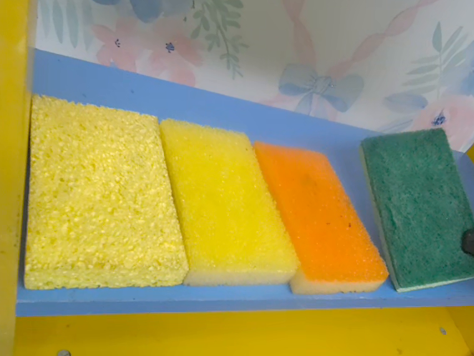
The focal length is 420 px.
In a copy of this image mirrored top-to-bottom, is the green sponge @ [422, 207] to the right or left of the orange sponge @ [343, 265]?
right

If someone pokes the left side of the green sponge @ [422, 207] from the camera's perspective, does it slide farther or closer with respect to the orange sponge @ [343, 265]?
farther

Turn the image a quarter turn anticlockwise: which of the green sponge @ [422, 207] or the orange sponge @ [343, 265] is then nearer the left-hand edge?
the green sponge

